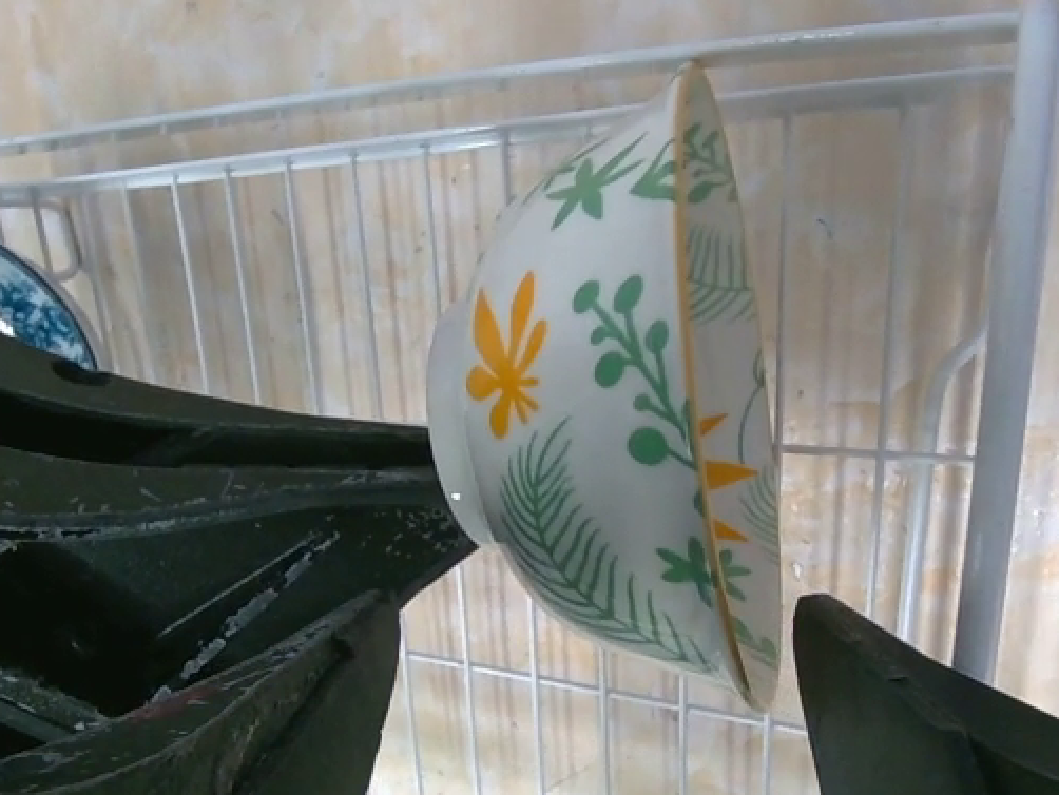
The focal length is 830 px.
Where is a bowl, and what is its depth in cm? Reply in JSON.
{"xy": [602, 437], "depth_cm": 11.6}
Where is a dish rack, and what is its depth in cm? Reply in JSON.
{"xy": [268, 249], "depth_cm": 32.8}
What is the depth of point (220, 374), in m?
0.359
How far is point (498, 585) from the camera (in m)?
0.329
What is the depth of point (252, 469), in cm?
14.6
